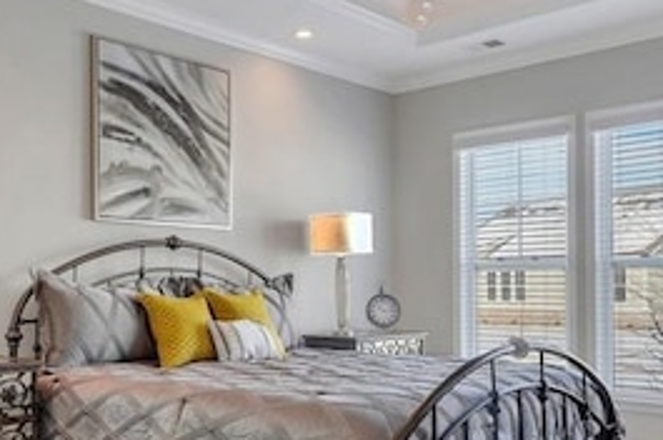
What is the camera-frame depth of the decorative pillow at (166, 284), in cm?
473.0
